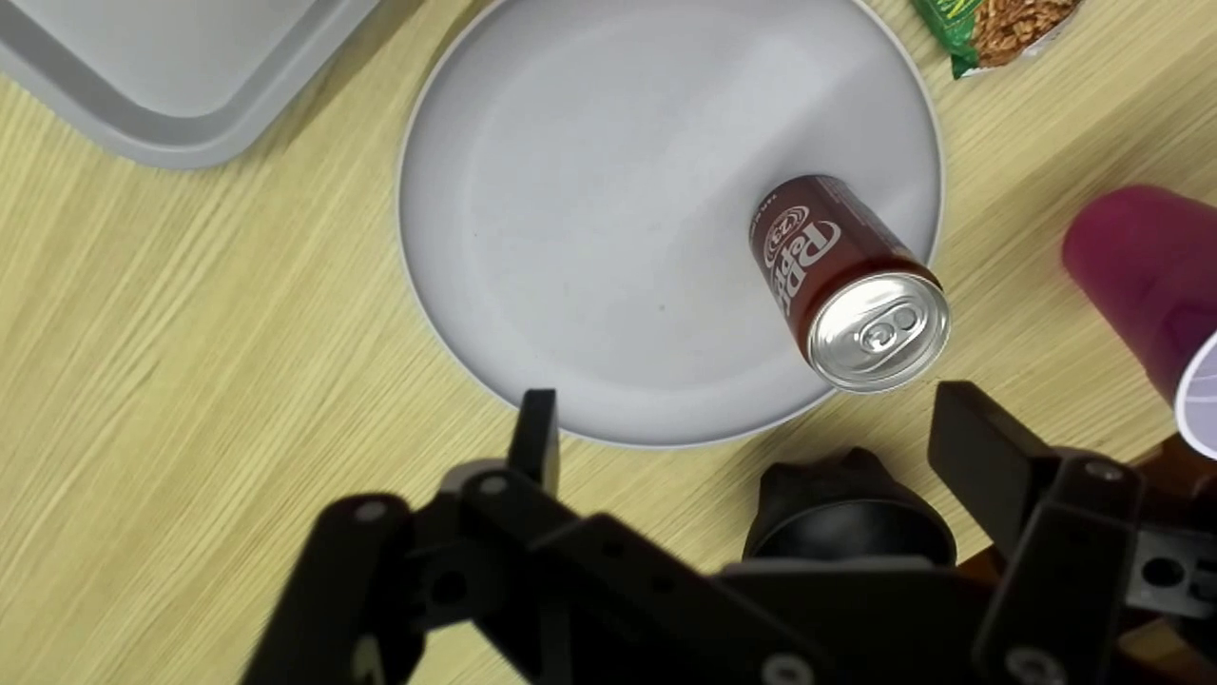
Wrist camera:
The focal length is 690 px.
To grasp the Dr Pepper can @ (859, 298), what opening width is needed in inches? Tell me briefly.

I'd say 2.1 in.

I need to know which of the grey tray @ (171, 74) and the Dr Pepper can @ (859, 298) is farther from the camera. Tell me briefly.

That's the grey tray.

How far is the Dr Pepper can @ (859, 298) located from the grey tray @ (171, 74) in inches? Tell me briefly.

Somewhere around 12.4 in.

